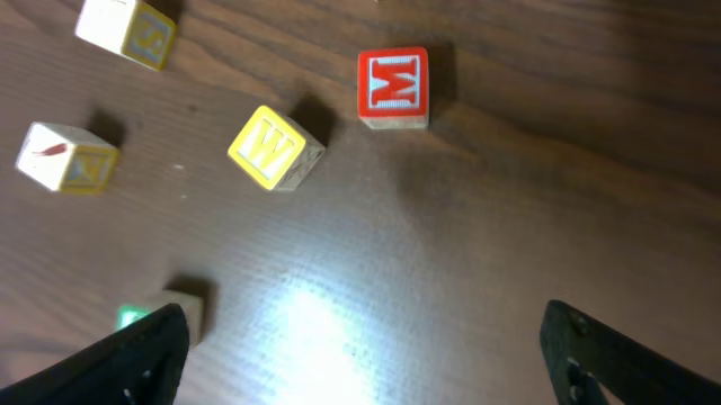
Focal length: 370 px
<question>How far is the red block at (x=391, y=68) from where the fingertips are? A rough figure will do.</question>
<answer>Estimated at 11 centimeters.</answer>
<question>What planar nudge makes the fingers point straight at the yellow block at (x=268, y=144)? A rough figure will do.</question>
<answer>Needs 4 centimeters left and 2 centimeters up to point at the yellow block at (x=268, y=144).</answer>
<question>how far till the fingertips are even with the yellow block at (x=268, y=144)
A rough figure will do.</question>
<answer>Around 9 centimeters forward.</answer>
